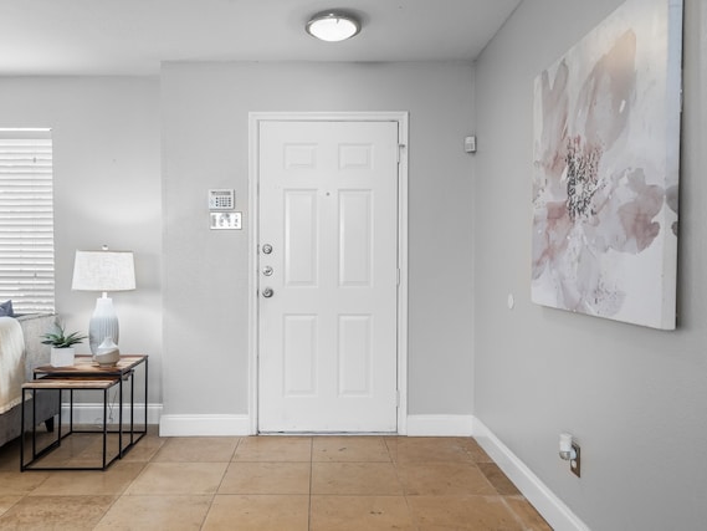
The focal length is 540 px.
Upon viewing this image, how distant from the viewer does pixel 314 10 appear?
2796 millimetres

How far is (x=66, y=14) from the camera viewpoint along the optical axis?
9.14 ft

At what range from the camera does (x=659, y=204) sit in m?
1.56

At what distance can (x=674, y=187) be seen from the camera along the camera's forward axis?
151 centimetres

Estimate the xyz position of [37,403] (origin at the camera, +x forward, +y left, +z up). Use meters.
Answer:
(3.25, 1.95, -0.85)

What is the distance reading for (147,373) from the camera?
353 cm

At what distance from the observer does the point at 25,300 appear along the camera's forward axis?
12.5 feet

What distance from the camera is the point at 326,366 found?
353 cm

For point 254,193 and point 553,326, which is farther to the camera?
point 254,193

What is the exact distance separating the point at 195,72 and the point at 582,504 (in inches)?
127

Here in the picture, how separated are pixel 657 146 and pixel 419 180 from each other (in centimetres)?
203

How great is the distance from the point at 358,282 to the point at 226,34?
1701 mm

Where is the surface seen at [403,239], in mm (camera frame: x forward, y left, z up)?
(3531, -325, 171)

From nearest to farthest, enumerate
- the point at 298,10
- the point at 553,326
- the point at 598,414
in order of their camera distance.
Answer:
the point at 598,414 < the point at 553,326 < the point at 298,10

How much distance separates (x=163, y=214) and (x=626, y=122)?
2763 mm

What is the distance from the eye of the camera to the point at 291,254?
3515 mm

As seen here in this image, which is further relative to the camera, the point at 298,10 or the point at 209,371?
the point at 209,371

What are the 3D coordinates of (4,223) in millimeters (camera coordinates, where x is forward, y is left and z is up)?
(3779, 2512, 304)

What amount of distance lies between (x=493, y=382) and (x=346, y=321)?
39.4 inches

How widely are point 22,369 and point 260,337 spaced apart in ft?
4.57

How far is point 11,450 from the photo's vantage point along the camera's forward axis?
125 inches

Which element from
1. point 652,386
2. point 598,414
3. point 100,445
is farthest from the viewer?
point 100,445

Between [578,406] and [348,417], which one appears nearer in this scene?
[578,406]
